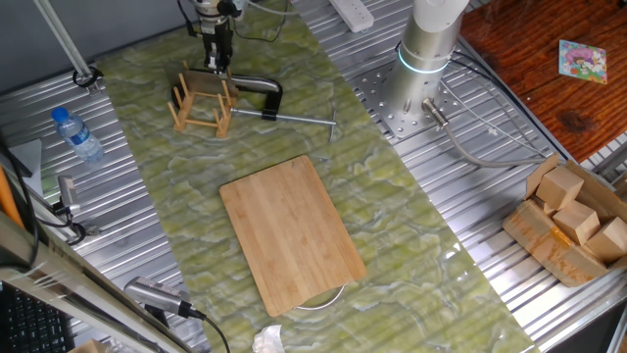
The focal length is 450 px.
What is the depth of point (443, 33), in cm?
96.9
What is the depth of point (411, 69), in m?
1.082
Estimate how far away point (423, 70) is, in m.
1.073
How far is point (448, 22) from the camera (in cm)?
93.2
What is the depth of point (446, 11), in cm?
90.4
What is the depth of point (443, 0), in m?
0.888
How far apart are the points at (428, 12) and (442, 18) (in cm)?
3.1
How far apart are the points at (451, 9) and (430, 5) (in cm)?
4.3
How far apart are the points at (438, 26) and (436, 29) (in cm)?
1.0
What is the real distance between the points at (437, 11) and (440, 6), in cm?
1.4
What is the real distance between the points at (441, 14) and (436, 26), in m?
0.039
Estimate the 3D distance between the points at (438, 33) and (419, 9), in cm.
6.9
